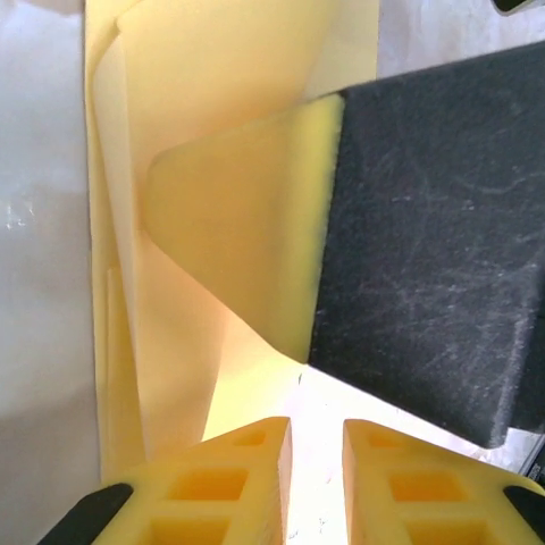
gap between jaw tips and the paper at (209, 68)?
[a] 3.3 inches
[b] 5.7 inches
[a]
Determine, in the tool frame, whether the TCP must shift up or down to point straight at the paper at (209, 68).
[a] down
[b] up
[b]
